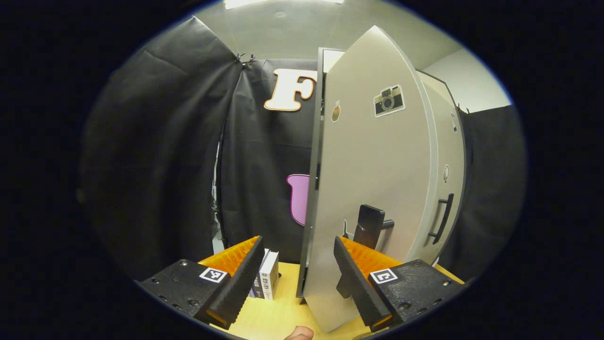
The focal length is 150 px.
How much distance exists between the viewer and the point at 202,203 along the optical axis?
55.2cm

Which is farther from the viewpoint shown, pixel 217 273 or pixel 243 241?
pixel 243 241

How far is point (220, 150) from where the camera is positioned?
2.038ft

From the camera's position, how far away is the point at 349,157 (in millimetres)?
224

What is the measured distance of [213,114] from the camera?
0.546 meters

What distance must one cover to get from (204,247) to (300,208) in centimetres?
53.3

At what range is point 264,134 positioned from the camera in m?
0.653

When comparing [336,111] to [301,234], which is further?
[301,234]

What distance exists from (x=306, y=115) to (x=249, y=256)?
2.104 feet

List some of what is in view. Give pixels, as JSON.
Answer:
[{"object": "desk", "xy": [273, 316]}]

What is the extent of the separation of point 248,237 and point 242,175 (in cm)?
35.8

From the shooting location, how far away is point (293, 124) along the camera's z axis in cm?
63.4

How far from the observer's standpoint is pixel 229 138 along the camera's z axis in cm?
62.7

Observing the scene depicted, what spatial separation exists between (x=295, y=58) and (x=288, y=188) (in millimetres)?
803

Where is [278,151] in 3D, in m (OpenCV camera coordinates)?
(-0.099, -0.104, 0.651)

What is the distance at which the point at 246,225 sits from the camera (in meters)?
0.658

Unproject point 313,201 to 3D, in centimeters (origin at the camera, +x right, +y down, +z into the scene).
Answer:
(2.6, 7.1, 32.2)

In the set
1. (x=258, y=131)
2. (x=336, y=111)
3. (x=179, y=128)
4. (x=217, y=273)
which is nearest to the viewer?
(x=217, y=273)
